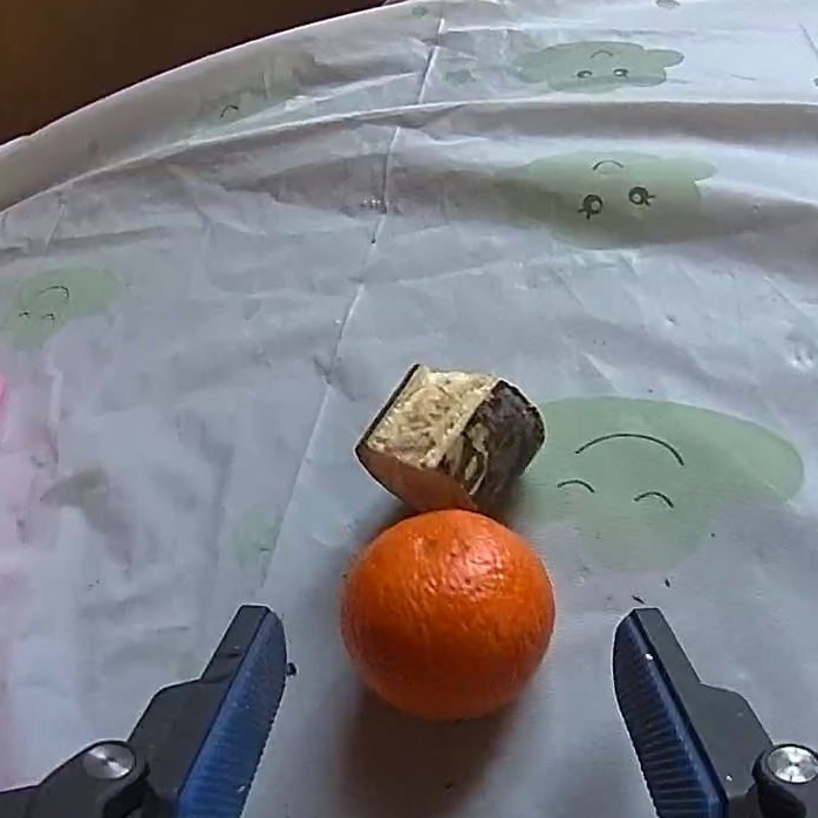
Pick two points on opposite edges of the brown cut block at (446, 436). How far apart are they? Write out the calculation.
Physical span: about 3.1 cm
Opposite edges: (389, 398), (515, 482)
Apparent span = sqrt((515 - 389)^2 + (482 - 398)^2) = 151 px
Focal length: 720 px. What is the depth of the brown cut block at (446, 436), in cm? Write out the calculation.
Depth = focal length * physical span / apparent span = 720 * 3.1 / 151 = 14.8 cm
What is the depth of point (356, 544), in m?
0.17
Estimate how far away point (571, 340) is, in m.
0.18
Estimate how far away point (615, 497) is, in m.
0.16
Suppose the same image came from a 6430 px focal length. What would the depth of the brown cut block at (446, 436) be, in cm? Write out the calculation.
Depth = focal length * physical span / apparent span = 6430 * 3.1 / 151 = 132.0 cm
